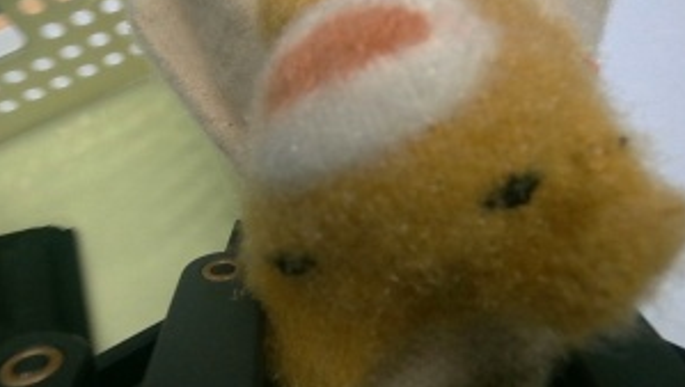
How far from the camera would you say the spot at (200, 326) is? Report lengths in cm. Round it. Don't use digits.
Answer: seven centimetres
Calculate the distance from the spot at (88, 170) to the spot at (60, 124). Report lengths in cm. Round it. Don't use digits.
Answer: three centimetres
Kindly provide the distance between the spot at (303, 365) and the spot at (111, 24). Report lengths in cm. Round it. Don't use digits.
Answer: twenty-three centimetres
I need to know which is nearer the camera, the spot at (303, 365) or the spot at (143, 156).
Answer: the spot at (303, 365)
Distance, the spot at (512, 349) to the spot at (143, 156)? Report lengths in cm. Round it. Don't use digits.
Answer: twenty-four centimetres
